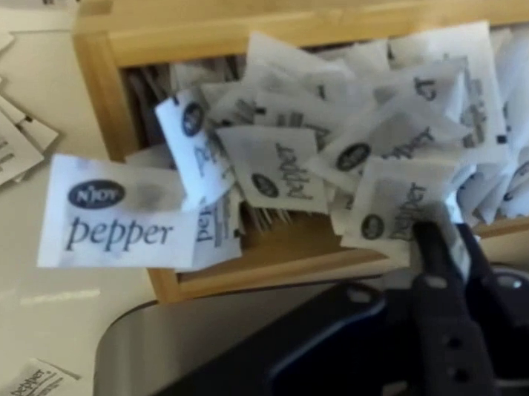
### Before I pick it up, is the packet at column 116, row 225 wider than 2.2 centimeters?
yes

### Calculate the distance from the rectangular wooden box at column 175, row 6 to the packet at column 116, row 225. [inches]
2.2

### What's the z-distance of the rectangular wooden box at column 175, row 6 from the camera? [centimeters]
12.9

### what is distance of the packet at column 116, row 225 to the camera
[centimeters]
13.5

